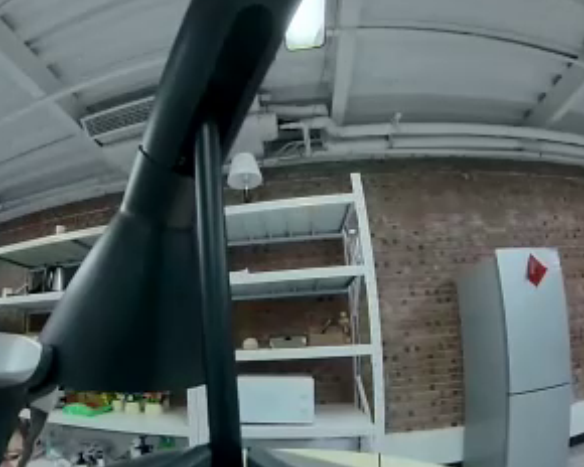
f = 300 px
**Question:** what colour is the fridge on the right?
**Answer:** The fridge is silver-grey.

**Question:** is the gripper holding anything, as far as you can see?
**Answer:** No held object can be made out in this view.

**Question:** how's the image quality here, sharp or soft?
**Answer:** A bit soft and grainy

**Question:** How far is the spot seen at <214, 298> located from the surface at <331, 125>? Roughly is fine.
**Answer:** 2.3m

